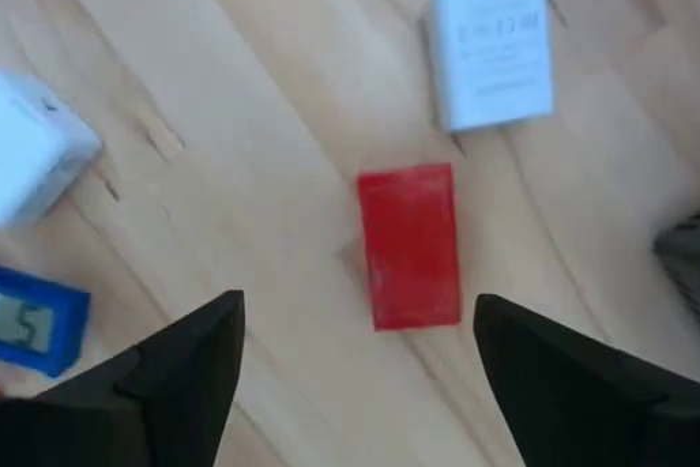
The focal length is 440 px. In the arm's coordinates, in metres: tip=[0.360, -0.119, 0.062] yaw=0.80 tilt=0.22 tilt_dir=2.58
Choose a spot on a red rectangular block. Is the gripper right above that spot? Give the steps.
Red rectangular block: at (410, 244)
Going straight down, the gripper lands at: (355, 254)
Gap right in the picture ≈ 0.019 m
Gap up in the picture ≈ 0.007 m
Picture right, in the arm's axes = (cos(yaw), sin(yaw)) = (cos(0.80), sin(0.80)) = (0.697, 0.717)
Picture up, in the arm's axes = (-sin(yaw), cos(yaw)) = (-0.717, 0.697)
Move = gap right · picture right + gap up · picture up = 0.019 · (0.697, 0.717) + 0.007 · (-0.717, 0.697) = (0.008, 0.019) m
Target = tip + move = (0.360, -0.119) + (0.008, 0.019) = (0.368, -0.100) m
Distance to move = √(0.008² + 0.019²) = 0.021 m
Lined up (within 0.02 m)? 0.021 ≥ 0.02, so no
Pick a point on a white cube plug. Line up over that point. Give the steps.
White cube plug: at (10, 149)
Going straight down, the gripper lands at: (355, 254)
Gap right in the picture ≈ -0.122 m
Gap up in the picture ≈ 0.041 m
Picture right, in the arm's axes = (cos(yaw), sin(yaw)) = (cos(0.80), sin(0.80)) = (0.697, 0.717)
Picture up, in the arm's axes = (-sin(yaw), cos(yaw)) = (-0.717, 0.697)
Move = gap right · picture right + gap up · picture up = -0.122 · (0.697, 0.717) + 0.041 · (-0.717, 0.697) = (-0.114, -0.059) m
Target = tip + move = (0.360, -0.119) + (-0.114, -0.059) = (0.246, -0.178) m
Distance to move = √((-0.114)² + (-0.059)²) = 0.128 m
Lined up before moving (within 0.02 m)? 0.128 ≥ 0.02, so no
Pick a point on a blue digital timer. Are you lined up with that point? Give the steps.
Blue digital timer: at (0, 312)
Going straight down, the gripper lands at: (355, 254)
Gap right in the picture ≈ -0.145 m
Gap up in the picture ≈ -0.023 m
Picture right, in the arm's axes = (cos(yaw), sin(yaw)) = (cos(0.80), sin(0.80)) = (0.697, 0.717)
Picture up, in the arm's axes = (-sin(yaw), cos(yaw)) = (-0.717, 0.697)
Move = gap right · picture right + gap up · picture up = -0.145 · (0.697, 0.717) + (-0.023) · (-0.717, 0.697) = (-0.085, -0.120) m
Target = tip + move = (0.360, -0.119) + (-0.085, -0.120) = (0.275, -0.239) m
Distance to move = √((-0.085)² + (-0.120)²) = 0.147 m
Lined up (within 0.02 m)? 0.147 ≥ 0.02, so no
